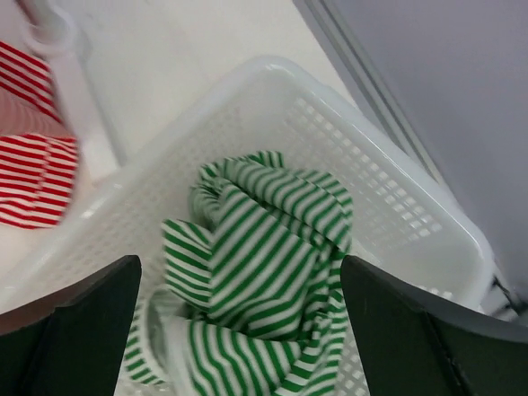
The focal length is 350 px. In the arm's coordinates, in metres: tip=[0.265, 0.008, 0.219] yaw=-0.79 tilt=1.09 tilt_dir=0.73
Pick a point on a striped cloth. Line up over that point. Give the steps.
Striped cloth: pixel (13, 148)
Where the gripper would land: (231, 275)
Gap right in the image ≈ -0.195 m
Gap up in the image ≈ 0.120 m
Image right, in the arm's axes = (cos(yaw), sin(yaw)) = (cos(-0.79), sin(-0.79)) = (0.704, -0.710)
Image up, in the arm's axes = (-sin(yaw), cos(yaw)) = (0.710, 0.704)
Move = gap right × image right + gap up × image up = -0.195 × (0.704, -0.710) + 0.120 × (0.710, 0.704) = (-0.052, 0.223) m
Target = tip + move = (0.265, 0.008) + (-0.052, 0.223) = (0.213, 0.231) m
Length of the move = √((-0.052)² + 0.223²) = 0.229 m
Lined up already (within 0.02 m)? 0.229 ≥ 0.02, so no
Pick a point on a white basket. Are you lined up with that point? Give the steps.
White basket: pixel (269, 105)
Where the gripper would land: (231, 275)
Gap right in the image ≈ 0.036 m
Gap up in the image ≈ 0.151 m
Image right, in the arm's axes = (cos(yaw), sin(yaw)) = (cos(-0.79), sin(-0.79)) = (0.704, -0.710)
Image up, in the arm's axes = (-sin(yaw), cos(yaw)) = (0.710, 0.704)
Move = gap right × image right + gap up × image up = 0.036 × (0.704, -0.710) + 0.151 × (0.710, 0.704) = (0.133, 0.081) m
Target = tip + move = (0.265, 0.008) + (0.133, 0.081) = (0.398, 0.089) m
Length of the move = √(0.133² + 0.081²) = 0.156 m
Lined up (within 0.02 m)? 0.156 ≥ 0.02, so no
